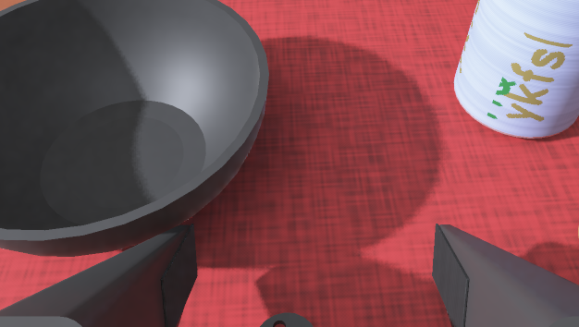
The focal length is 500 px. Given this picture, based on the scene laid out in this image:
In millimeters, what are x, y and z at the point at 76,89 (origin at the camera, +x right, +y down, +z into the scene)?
(-88, -31, 211)

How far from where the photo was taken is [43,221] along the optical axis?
175 mm

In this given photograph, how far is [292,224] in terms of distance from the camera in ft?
0.60

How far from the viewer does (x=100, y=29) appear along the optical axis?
0.21 meters

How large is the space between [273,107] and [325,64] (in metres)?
0.04

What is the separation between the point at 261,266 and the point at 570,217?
11.3 centimetres

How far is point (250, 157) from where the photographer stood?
201 mm

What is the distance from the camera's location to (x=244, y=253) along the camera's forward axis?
6.91 inches

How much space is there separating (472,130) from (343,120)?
0.176 feet

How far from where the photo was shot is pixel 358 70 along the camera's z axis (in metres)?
0.23

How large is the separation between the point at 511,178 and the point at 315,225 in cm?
7.9

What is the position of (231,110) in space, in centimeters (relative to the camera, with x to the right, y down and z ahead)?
(-2.2, -2.1, 19.4)

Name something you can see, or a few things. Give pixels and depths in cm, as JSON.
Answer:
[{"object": "bowl", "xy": [88, 117], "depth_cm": 21.1}, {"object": "can", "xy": [556, 20], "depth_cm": 15.5}]

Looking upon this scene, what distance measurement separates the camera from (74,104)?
21.0cm

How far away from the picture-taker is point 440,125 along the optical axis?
209 mm
